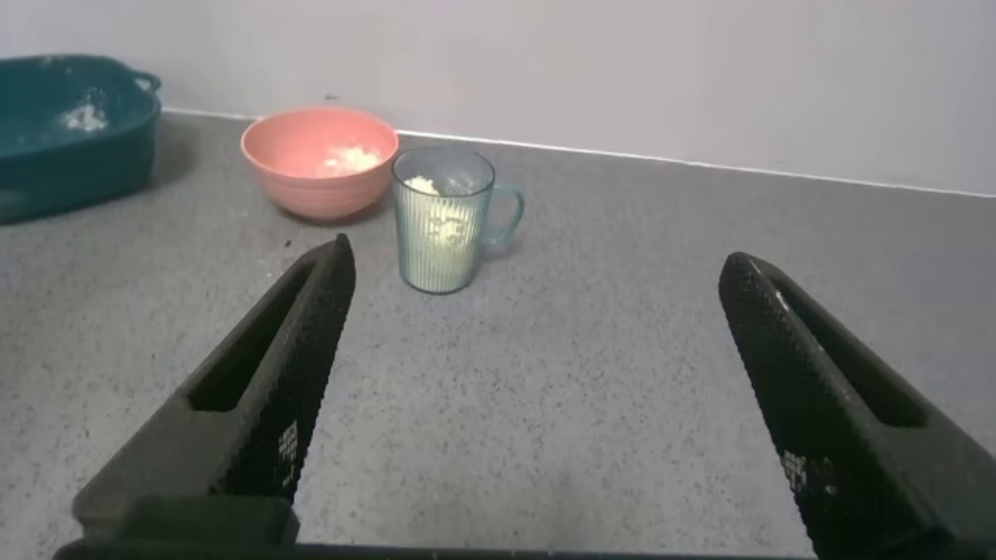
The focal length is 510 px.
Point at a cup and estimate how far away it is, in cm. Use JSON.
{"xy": [438, 218], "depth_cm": 39.6}
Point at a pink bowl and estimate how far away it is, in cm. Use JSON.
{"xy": [319, 150], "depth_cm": 55.7}
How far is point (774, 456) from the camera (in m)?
0.37
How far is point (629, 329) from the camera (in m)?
0.46
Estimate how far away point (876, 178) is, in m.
0.75
